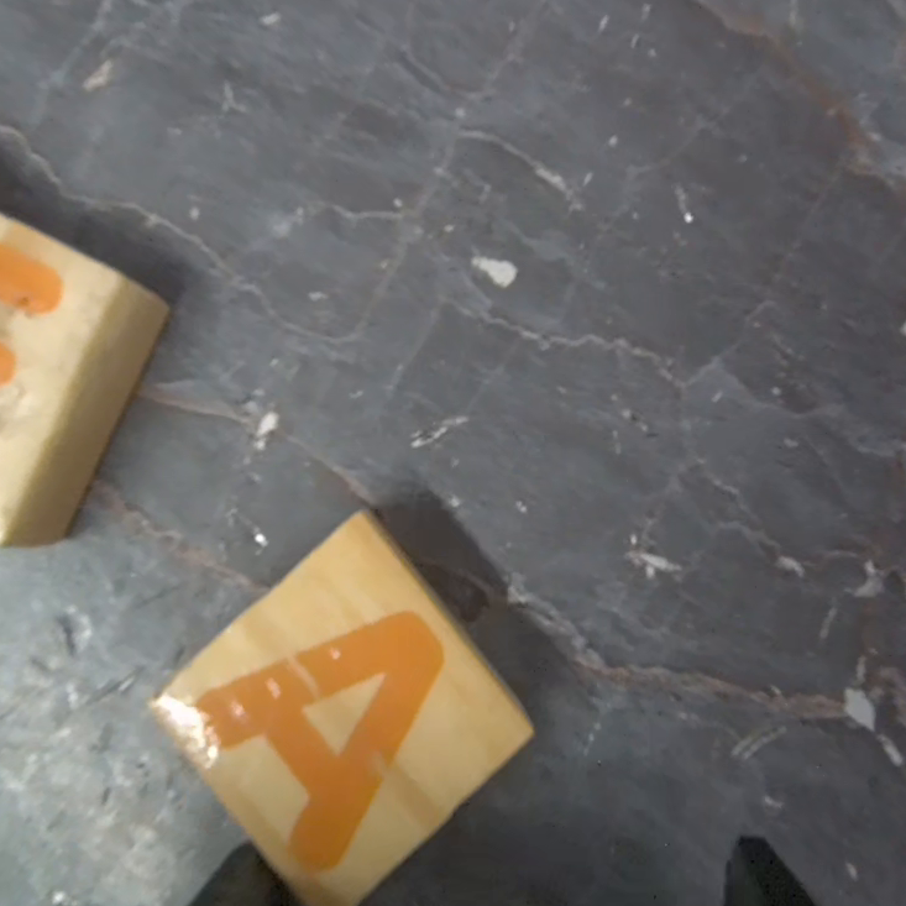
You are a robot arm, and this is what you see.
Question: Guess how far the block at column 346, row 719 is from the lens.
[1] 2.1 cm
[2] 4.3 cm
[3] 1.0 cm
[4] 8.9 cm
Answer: 4

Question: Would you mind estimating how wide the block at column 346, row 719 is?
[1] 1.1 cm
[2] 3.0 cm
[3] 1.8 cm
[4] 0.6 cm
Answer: 2

